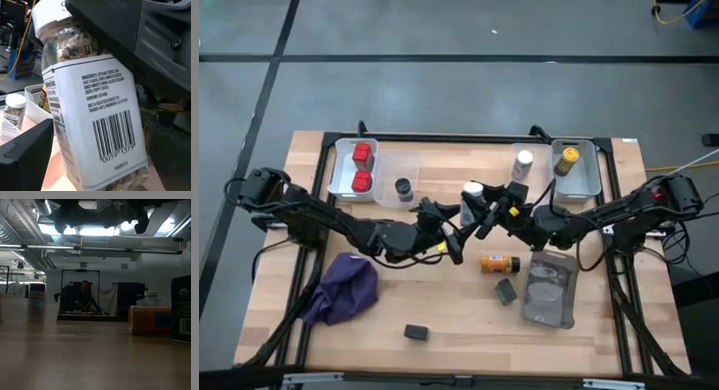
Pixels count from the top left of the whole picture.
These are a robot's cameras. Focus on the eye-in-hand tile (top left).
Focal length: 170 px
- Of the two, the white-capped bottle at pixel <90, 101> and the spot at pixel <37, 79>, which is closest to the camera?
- The white-capped bottle at pixel <90, 101>
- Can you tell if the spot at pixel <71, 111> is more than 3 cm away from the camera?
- Yes
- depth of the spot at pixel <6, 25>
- 243.4 cm
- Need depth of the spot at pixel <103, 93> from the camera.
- 8.1 cm
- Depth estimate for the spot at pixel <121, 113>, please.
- 8.5 cm
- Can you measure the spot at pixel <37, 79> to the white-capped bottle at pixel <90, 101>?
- 359.5 cm
